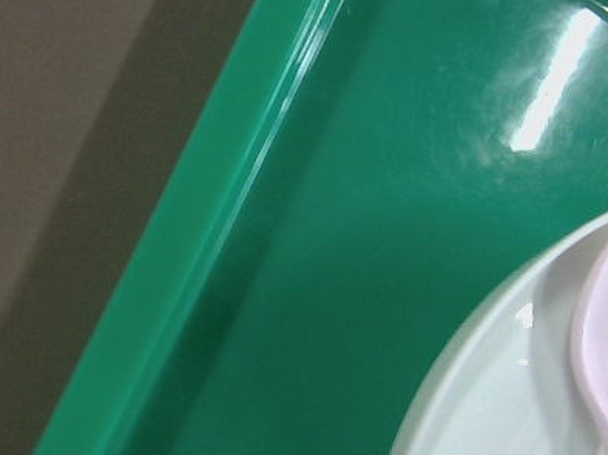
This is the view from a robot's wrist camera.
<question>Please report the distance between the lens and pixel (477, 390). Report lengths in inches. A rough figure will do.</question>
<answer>6 in</answer>
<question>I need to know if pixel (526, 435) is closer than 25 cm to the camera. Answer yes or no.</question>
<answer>yes</answer>
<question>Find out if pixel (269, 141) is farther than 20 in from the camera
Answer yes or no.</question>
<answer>no</answer>
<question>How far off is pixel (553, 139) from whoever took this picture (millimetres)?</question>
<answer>229 mm</answer>
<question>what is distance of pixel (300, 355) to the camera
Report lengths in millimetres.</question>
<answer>212 mm</answer>
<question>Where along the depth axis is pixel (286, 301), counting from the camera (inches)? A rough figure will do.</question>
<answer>8 in</answer>
